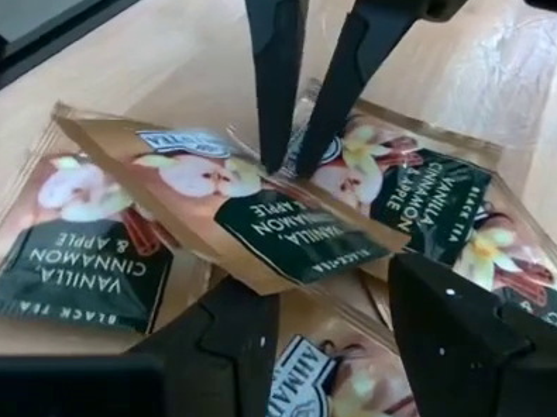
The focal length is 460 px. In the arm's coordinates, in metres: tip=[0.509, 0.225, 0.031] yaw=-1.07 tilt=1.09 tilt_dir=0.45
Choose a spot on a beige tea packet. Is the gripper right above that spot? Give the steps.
Beige tea packet: at (339, 393)
Going straight down, the gripper lands at: (333, 261)
Gap right in the image ≈ 0.003 m
Gap up in the image ≈ -0.023 m
Image right, in the arm's axes = (cos(yaw), sin(yaw)) = (cos(-1.07), sin(-1.07)) = (0.480, -0.877)
Image up, in the arm's axes = (-sin(yaw), cos(yaw)) = (0.877, 0.480)
Move = gap right × image right + gap up × image up = 0.003 × (0.480, -0.877) + (-0.023) × (0.877, 0.480) = (-0.019, -0.014) m
Target = tip + move = (0.509, 0.225) + (-0.019, -0.014) = (0.490, 0.211) m
Distance to move = √((-0.019)² + (-0.014)²) = 0.024 m
Lined up (within 0.02 m)? 0.024 ≥ 0.02, so no
